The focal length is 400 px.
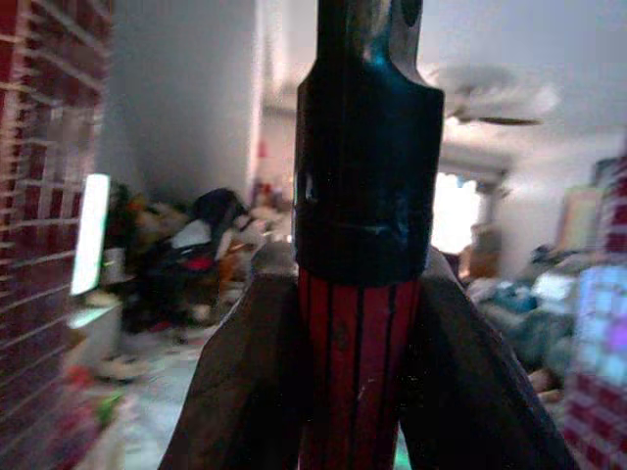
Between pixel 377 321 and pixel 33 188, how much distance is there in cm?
52.3

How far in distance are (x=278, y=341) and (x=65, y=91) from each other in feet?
1.814

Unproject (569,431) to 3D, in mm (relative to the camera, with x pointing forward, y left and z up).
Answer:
(703, -442, -347)

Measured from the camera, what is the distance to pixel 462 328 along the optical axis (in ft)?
0.201

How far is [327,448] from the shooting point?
7.2 cm

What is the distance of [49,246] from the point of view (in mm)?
515

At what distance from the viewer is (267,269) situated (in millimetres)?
74

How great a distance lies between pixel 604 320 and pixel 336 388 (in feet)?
2.570

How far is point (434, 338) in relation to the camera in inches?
2.42

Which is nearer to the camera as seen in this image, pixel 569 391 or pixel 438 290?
pixel 438 290

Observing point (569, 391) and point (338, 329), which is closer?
point (338, 329)

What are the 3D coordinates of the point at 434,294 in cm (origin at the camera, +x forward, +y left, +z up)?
(6.7, -1.9, -1.0)

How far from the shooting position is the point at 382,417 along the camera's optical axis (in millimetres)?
68

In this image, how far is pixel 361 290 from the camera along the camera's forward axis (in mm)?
60

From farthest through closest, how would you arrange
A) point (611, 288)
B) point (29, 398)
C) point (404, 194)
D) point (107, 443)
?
point (107, 443) → point (611, 288) → point (29, 398) → point (404, 194)

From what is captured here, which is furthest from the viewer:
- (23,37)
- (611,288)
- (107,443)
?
(107,443)

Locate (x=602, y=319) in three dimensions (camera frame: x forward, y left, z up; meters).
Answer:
(0.680, -0.483, -0.146)

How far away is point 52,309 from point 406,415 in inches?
24.45

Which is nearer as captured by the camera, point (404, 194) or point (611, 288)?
point (404, 194)

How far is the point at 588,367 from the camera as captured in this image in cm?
68.6

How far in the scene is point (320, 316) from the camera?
64 millimetres

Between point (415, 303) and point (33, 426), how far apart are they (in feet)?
2.257
